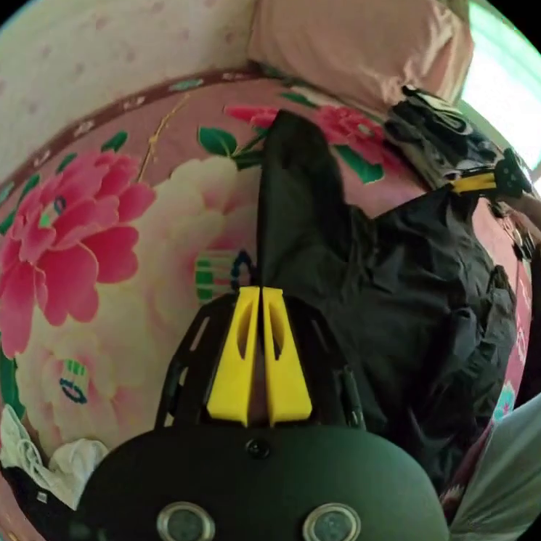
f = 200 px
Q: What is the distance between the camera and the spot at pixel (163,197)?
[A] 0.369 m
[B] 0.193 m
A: A
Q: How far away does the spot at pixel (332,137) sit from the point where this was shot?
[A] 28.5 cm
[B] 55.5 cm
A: B
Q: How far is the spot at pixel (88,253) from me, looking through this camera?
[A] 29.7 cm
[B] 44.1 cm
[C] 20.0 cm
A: A
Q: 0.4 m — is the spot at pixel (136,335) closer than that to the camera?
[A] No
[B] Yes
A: B
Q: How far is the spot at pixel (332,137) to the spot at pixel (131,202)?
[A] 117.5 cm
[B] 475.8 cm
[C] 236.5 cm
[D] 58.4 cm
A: D
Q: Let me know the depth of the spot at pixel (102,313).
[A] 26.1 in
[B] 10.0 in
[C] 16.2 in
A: B
